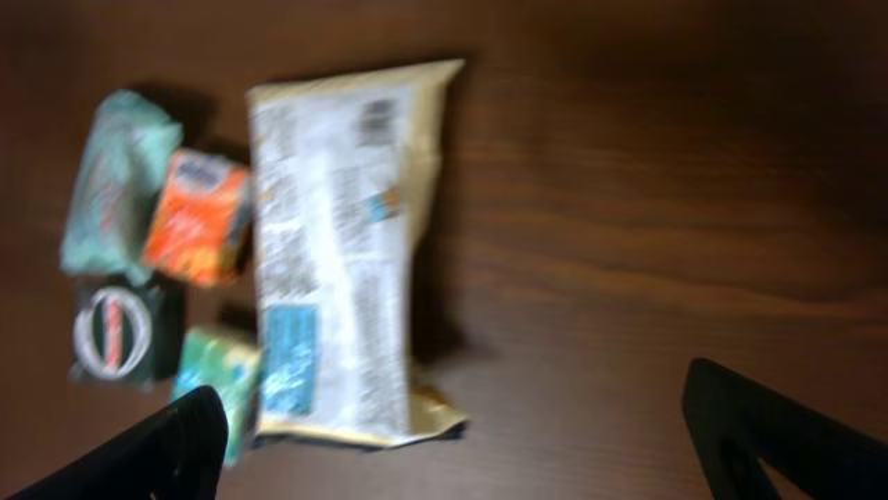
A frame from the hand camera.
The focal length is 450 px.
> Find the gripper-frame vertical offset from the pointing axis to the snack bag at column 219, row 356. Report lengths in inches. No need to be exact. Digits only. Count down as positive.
4
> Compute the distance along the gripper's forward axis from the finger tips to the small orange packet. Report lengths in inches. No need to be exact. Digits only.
7
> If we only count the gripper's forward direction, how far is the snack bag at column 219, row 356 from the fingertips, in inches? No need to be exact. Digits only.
6
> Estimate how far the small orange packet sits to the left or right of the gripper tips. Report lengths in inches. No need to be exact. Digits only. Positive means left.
6
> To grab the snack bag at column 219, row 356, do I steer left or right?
left
